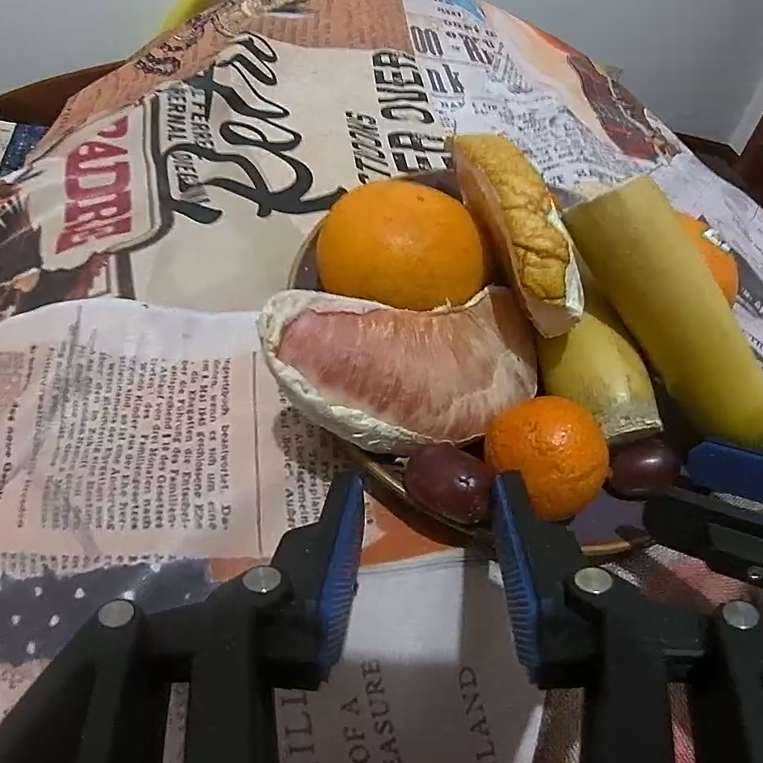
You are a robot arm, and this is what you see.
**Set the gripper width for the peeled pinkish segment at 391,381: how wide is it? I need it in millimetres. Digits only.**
39

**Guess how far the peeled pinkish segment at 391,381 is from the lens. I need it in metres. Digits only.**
0.129

